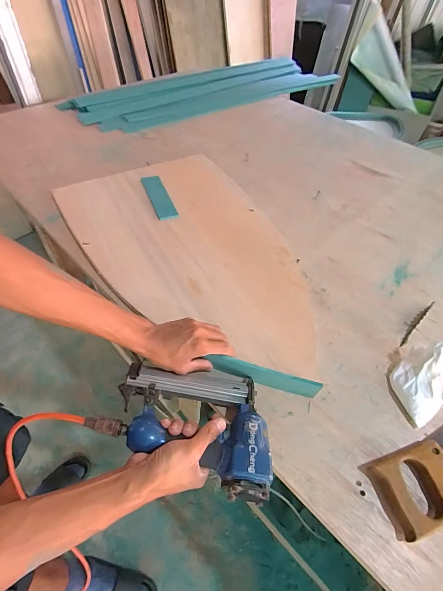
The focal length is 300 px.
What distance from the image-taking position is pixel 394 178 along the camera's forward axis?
3.150 feet

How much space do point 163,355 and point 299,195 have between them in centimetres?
63.4

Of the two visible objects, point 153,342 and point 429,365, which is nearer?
point 153,342

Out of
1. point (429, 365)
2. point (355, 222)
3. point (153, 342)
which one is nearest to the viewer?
point (153, 342)

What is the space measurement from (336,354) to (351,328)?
0.077m

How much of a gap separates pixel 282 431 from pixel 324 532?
857 millimetres

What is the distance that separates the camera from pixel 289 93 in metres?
1.392

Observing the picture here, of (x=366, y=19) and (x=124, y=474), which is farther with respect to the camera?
(x=366, y=19)

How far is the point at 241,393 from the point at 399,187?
83.9cm

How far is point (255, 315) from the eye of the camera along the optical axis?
57.7 centimetres

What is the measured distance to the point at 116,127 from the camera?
1.098 m

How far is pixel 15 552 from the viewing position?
0.257 m

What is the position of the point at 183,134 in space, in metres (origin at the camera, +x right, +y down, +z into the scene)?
(-0.140, -0.573, 1.064)

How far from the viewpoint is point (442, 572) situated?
0.373 m

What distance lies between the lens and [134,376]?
0.452 meters

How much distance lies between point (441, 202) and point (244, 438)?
89.6 cm

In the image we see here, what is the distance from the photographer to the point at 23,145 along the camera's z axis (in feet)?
3.233

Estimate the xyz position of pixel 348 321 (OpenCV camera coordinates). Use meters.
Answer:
(0.251, 0.052, 0.609)

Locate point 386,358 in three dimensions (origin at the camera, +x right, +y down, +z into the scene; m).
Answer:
(0.298, 0.116, 0.560)

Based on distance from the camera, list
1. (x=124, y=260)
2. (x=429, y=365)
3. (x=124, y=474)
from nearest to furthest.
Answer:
(x=124, y=474), (x=429, y=365), (x=124, y=260)

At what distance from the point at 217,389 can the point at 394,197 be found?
0.799 metres

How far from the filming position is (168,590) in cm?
89.1

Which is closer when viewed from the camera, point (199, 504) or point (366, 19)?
point (199, 504)
